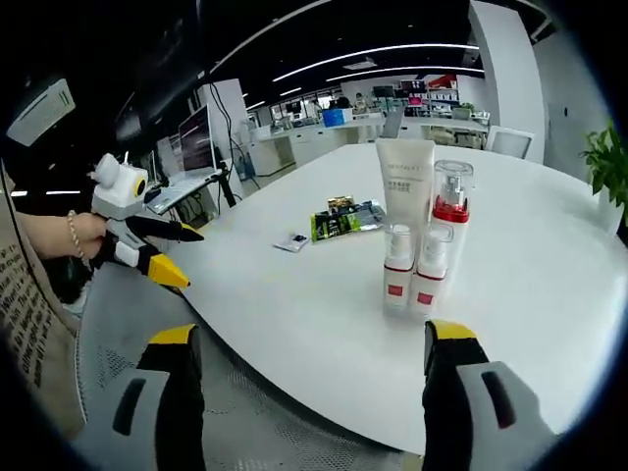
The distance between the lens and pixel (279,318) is 25.9 centimeters.
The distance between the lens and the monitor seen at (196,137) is 61.2 centimeters.
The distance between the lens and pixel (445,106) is 360.5 centimeters.
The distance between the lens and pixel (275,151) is 360.1 centimeters.
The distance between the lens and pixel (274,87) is 447.8 centimeters.
